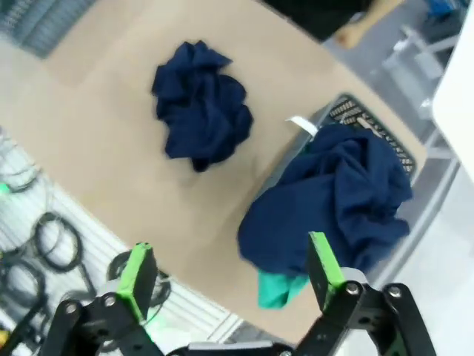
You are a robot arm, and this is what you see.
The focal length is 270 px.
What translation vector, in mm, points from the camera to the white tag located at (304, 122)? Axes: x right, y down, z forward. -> [110, -101, 428]
